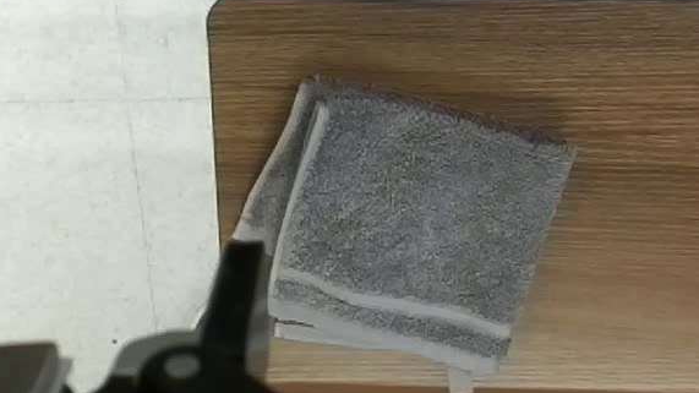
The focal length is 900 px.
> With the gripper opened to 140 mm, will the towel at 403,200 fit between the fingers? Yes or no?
No
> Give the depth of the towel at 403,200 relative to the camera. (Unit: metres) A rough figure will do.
0.55
